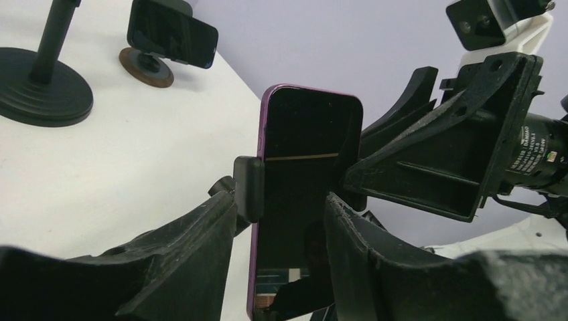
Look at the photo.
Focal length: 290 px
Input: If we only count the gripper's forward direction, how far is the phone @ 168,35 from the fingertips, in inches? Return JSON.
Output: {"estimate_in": 14.2}
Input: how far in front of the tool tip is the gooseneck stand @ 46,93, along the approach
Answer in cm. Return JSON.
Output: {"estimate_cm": 18.4}
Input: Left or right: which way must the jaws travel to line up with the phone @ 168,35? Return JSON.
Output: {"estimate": "left"}
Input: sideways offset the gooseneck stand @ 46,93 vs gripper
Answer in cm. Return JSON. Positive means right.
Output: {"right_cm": -27.3}
